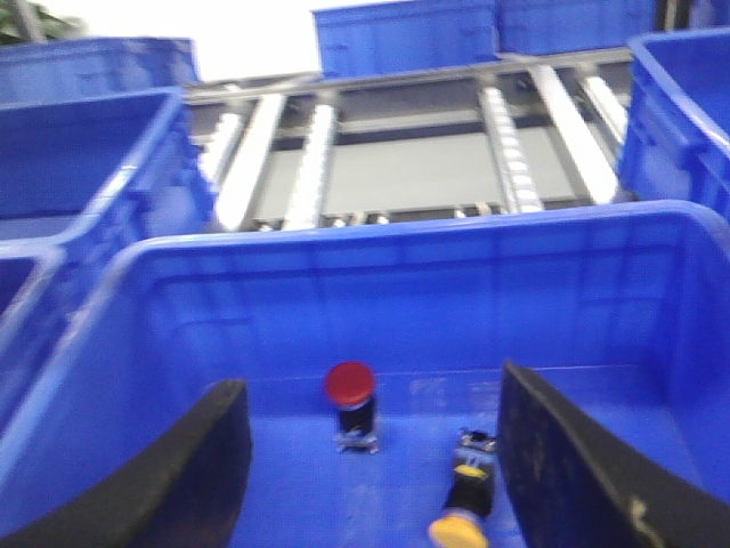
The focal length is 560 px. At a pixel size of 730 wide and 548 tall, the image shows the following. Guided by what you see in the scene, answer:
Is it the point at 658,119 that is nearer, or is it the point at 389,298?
the point at 389,298

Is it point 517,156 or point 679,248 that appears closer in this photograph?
point 679,248

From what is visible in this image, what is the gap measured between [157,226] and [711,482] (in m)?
0.53

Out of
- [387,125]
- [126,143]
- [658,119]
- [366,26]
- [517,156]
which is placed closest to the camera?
[658,119]

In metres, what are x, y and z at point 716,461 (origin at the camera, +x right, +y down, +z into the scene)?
(0.237, 0.134, 0.377)

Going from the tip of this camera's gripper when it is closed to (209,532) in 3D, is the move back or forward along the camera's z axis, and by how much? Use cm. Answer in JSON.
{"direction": "back", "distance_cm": 2.5}

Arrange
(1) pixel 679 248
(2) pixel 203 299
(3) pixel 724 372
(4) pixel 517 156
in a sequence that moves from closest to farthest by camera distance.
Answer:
(3) pixel 724 372, (1) pixel 679 248, (2) pixel 203 299, (4) pixel 517 156

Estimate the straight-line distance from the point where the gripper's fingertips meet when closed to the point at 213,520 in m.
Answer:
0.04

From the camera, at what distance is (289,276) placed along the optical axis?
17.34 inches

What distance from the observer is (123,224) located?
1.726 feet

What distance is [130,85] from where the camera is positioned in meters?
1.49

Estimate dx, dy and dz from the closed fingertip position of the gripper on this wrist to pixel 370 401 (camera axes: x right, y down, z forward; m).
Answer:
(0.003, 0.073, 0.305)

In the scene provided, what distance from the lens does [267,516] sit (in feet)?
1.39

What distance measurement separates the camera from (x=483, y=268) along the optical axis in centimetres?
42.6

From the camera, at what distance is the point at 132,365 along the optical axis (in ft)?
1.35

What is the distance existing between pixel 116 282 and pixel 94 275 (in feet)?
0.29

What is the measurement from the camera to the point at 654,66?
58.0 cm

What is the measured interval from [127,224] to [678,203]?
46.3cm

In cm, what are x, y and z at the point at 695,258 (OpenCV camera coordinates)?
(22.9, -0.2, 38.9)

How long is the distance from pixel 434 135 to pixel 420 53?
412mm

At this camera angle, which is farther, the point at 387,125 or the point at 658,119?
the point at 387,125

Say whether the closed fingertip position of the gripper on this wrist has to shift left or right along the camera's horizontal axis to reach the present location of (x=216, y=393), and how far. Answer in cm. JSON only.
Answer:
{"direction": "left", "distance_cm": 3.0}

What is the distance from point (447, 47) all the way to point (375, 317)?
3.473ft

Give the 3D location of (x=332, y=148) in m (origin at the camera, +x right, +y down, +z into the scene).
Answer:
(-0.050, -0.192, 0.965)

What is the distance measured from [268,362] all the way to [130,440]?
0.14 meters

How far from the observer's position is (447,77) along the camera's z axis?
101.5cm

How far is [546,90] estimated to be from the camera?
3.102 ft
